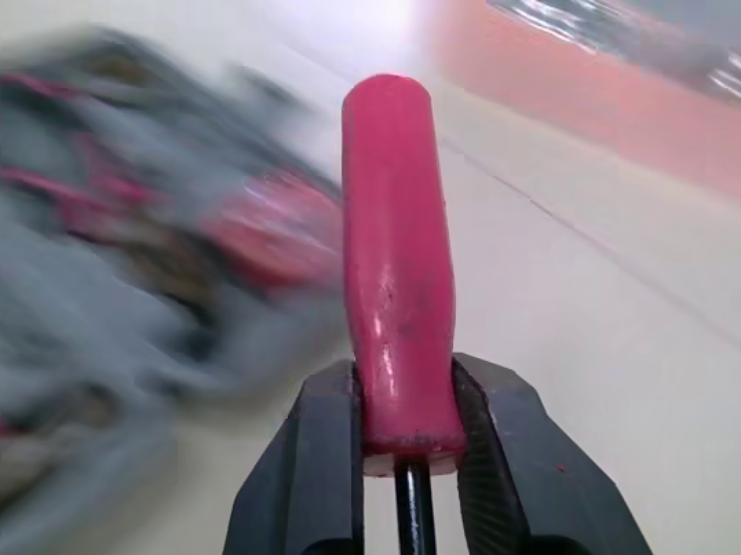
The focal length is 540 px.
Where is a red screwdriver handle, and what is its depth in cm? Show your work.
Location: (398, 260)
Opposite edges: (345, 278), (451, 271)
Span in the image = sqrt((451 - 345)^2 + (278 - 271)^2) = 106 px
Physical span ≈ 2.0 cm
Distance from the camera = focal length * physical span / span in the image = 540 * 2.0 / 106 = 10.2 cm
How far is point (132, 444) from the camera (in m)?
0.160
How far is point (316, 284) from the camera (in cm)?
21.3
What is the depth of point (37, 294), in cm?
18.1
